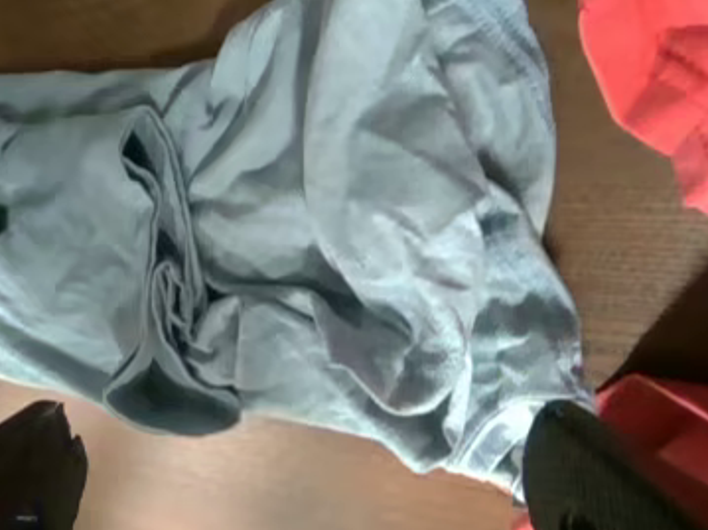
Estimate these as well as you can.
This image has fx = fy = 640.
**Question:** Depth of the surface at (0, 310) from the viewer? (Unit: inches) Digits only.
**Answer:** 16.0

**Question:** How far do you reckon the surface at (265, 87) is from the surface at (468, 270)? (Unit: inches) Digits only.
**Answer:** 4.2

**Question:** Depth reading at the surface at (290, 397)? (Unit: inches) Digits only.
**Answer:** 12.0

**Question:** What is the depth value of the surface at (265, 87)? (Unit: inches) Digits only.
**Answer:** 9.7

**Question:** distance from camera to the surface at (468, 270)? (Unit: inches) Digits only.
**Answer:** 8.5

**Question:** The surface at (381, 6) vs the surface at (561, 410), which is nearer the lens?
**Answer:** surface at (561, 410)

